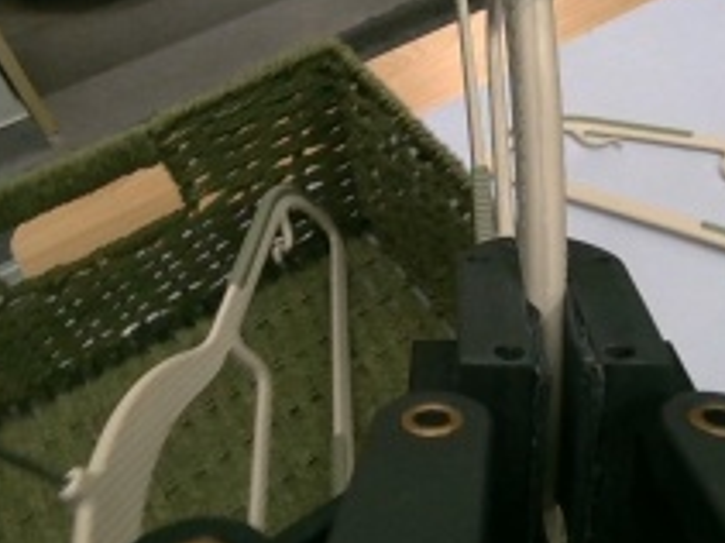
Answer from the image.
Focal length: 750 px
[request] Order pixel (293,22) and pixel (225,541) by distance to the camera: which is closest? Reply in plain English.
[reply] It's pixel (225,541).
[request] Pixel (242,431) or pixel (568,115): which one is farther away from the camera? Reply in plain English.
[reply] Looks like pixel (568,115).
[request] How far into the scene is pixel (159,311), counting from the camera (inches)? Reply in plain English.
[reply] I'd say 15.3 in.
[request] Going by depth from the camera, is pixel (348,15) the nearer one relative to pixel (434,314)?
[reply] no
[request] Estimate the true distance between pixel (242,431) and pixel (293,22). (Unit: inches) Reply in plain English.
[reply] Roughly 57.6 in.
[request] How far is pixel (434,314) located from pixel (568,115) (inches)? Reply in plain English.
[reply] Close to 6.9 in.
